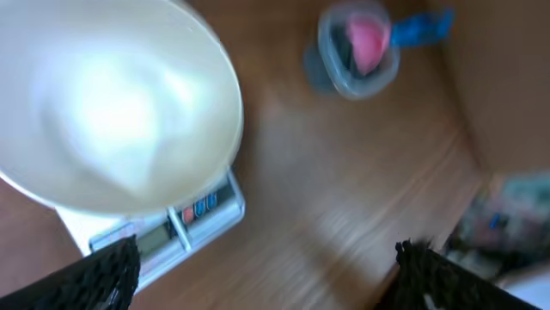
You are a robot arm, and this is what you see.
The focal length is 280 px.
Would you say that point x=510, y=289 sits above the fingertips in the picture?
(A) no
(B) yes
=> (A) no
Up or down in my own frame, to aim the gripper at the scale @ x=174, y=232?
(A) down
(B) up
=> (A) down
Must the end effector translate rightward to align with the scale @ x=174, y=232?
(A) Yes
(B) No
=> (B) No
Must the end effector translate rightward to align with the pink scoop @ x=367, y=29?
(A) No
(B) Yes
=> (B) Yes
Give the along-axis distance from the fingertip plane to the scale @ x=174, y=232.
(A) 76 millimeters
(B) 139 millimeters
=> (B) 139 millimeters
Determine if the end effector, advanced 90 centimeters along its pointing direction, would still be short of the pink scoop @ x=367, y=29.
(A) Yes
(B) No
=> (B) No
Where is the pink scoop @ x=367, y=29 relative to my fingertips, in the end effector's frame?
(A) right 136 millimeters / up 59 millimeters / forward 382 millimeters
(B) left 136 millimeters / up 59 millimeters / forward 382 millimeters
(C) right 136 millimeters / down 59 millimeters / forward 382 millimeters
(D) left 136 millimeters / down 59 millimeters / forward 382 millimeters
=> (A) right 136 millimeters / up 59 millimeters / forward 382 millimeters
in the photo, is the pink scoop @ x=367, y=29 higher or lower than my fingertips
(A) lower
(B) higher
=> (B) higher
